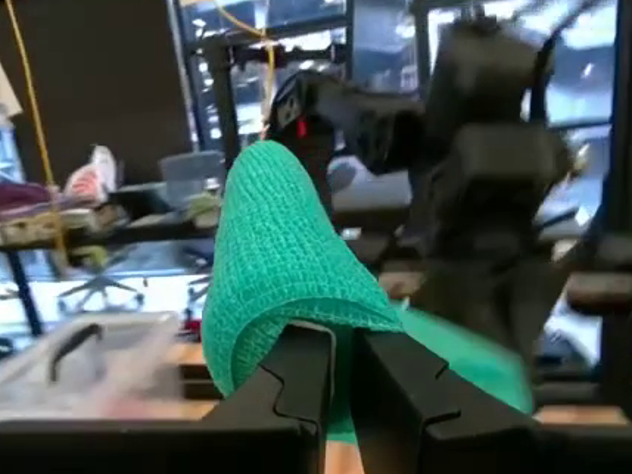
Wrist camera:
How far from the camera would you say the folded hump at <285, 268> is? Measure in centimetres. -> Somewhere near 9.7 centimetres.
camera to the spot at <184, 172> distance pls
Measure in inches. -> The spot at <184, 172> sits about 131.9 inches away.
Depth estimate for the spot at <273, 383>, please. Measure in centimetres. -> 6.9 centimetres, roughly.
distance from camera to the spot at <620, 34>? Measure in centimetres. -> 51.9 centimetres, roughly.
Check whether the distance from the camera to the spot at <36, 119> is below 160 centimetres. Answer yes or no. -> no
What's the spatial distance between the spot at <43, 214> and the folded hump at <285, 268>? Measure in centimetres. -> My estimate is 258.5 centimetres.
